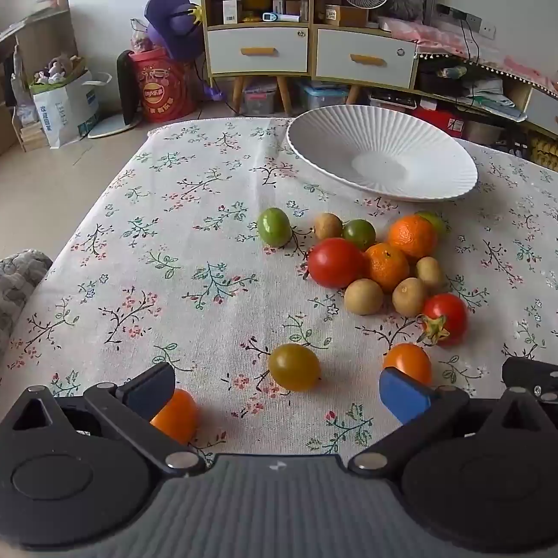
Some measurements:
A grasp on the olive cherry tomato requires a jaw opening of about 3.0 cm.
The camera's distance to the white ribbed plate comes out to 34.3 cm.
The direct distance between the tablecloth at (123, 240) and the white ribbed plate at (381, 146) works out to 30.6 cm.
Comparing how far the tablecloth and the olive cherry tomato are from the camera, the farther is the tablecloth.
